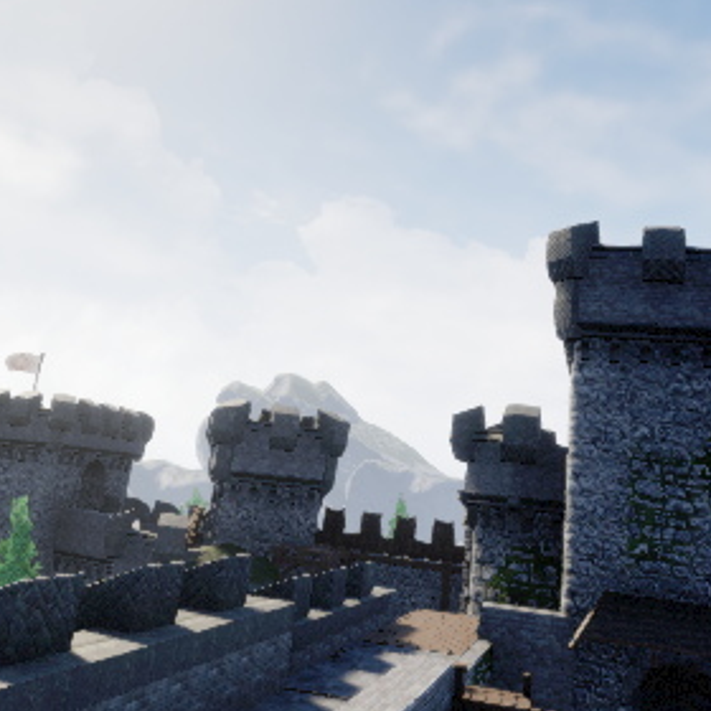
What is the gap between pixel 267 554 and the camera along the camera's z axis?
43.1m

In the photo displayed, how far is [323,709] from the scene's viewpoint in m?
17.5

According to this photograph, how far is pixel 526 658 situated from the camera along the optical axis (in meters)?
26.9

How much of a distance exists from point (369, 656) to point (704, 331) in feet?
47.9

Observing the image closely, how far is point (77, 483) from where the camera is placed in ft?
190

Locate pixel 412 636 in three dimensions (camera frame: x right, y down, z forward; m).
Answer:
(1.89, 8.40, 26.78)

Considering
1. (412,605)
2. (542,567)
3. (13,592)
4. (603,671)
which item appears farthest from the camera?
(412,605)

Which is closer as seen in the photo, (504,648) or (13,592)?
(13,592)

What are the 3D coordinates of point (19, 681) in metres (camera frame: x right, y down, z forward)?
(-3.86, 3.66, 10.45)

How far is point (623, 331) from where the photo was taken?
27461mm

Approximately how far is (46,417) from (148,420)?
10.3 meters

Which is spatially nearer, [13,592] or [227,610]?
[13,592]

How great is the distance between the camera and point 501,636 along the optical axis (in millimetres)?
27259

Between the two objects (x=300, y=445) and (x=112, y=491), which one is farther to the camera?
(x=112, y=491)

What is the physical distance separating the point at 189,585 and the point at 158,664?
356 cm

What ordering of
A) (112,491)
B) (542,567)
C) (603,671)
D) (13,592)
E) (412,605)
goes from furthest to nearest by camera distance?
(112,491)
(412,605)
(542,567)
(603,671)
(13,592)

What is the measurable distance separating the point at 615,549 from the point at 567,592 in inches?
81.8

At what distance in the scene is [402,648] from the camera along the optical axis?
24.8m

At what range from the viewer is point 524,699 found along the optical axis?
19120mm

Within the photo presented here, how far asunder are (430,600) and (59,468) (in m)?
27.1

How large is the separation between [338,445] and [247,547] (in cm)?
662

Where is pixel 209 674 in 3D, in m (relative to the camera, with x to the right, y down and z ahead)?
(-2.43, 5.30, 15.21)

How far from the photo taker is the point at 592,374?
27813 mm
